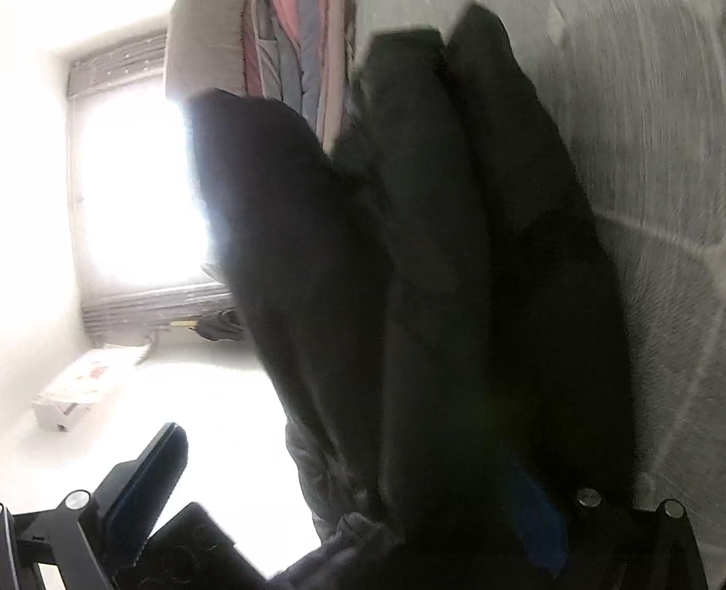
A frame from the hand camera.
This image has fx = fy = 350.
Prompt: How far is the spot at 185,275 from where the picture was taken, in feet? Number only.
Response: 8.2

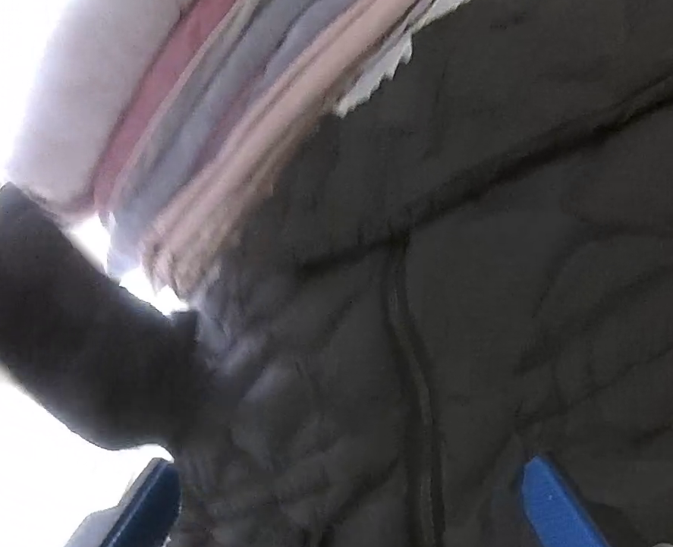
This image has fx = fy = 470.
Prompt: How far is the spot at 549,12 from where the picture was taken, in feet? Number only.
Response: 0.6

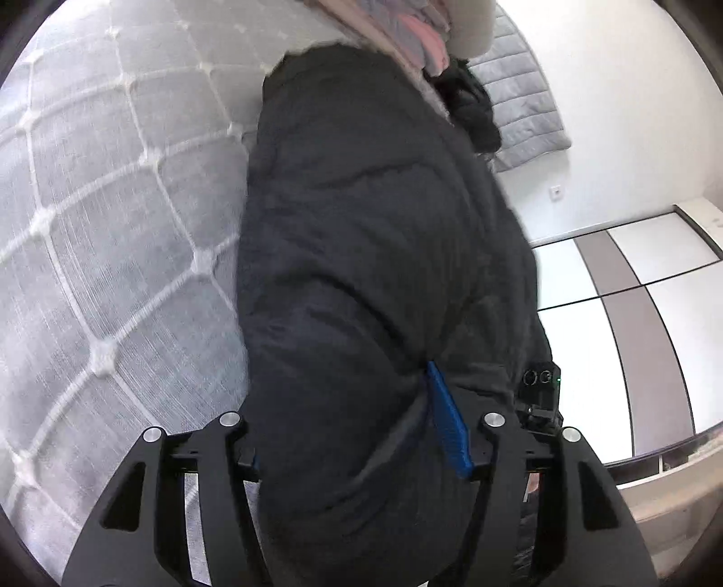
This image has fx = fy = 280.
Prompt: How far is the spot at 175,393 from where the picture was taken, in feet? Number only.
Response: 0.3

